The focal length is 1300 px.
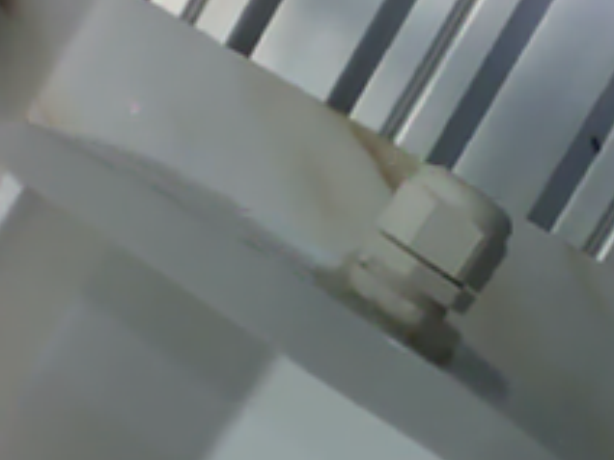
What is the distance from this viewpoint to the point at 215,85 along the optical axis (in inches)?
17.69

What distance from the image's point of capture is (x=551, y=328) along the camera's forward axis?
17.29 inches

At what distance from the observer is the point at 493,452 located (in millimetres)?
257

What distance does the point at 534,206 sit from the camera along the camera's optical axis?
44.2cm

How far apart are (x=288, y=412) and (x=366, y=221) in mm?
118

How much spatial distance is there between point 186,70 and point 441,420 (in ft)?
0.735

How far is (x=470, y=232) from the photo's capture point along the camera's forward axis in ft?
0.905

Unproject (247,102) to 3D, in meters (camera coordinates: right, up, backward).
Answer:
(-0.020, 0.043, -0.448)

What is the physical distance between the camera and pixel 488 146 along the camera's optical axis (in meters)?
0.443

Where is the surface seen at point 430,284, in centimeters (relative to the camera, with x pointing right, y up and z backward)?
(2.6, -1.2, -27.6)

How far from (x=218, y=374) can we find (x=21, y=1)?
17.8cm

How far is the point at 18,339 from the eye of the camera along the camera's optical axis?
0.332 meters

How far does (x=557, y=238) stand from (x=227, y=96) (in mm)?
122

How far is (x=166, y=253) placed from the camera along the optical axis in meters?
0.264

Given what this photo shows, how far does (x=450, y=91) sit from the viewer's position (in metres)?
0.444

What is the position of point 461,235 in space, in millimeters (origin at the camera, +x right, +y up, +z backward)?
(33, -1, -276)

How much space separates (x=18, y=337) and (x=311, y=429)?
0.257 feet
